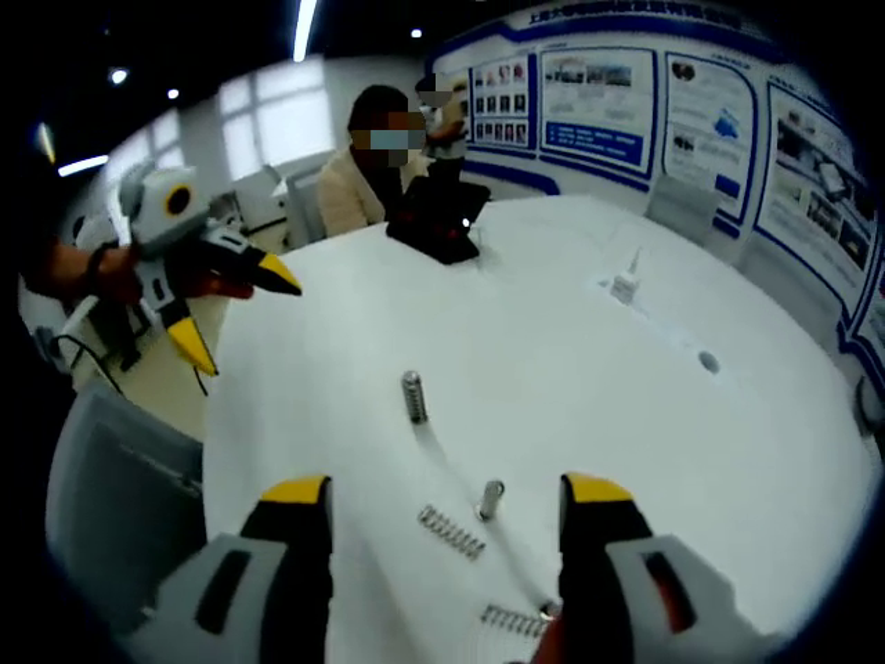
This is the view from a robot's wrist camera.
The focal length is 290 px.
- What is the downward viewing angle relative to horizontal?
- About 40 degrees
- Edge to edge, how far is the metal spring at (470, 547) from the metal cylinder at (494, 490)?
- About 13mm
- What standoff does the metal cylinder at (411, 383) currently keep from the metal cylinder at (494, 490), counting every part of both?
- About 91mm
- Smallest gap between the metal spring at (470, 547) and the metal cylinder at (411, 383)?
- About 76mm
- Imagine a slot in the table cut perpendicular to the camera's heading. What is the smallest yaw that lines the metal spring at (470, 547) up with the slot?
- About 40 degrees
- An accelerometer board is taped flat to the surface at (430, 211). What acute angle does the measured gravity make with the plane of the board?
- About 37 degrees
